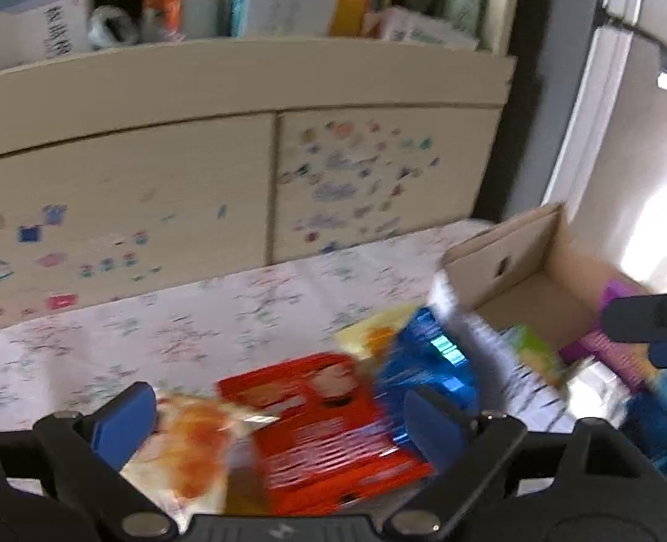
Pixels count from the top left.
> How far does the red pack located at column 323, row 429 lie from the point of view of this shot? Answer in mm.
About 242 millimetres
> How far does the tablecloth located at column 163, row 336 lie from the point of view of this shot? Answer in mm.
About 338 millimetres
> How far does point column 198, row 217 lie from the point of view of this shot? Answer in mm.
About 356 millimetres
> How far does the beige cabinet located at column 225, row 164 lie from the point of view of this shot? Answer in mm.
About 340 millimetres
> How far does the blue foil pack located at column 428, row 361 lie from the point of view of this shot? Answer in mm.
About 257 millimetres
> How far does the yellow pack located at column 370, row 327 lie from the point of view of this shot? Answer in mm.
About 319 millimetres
